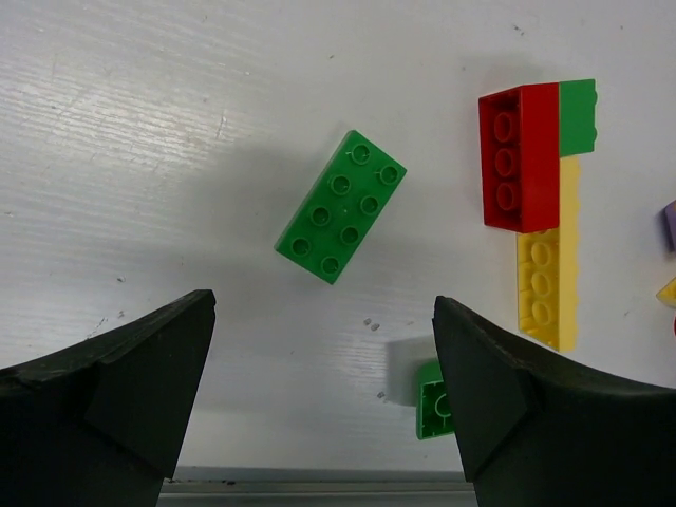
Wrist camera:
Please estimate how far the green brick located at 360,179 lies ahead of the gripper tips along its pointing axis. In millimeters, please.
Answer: 64 mm or so.
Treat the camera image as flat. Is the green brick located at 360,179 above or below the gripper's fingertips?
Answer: In the camera image, the green brick located at 360,179 is above the gripper's fingertips.
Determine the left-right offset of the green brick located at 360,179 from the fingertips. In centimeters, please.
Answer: From here, 1.6 cm right.
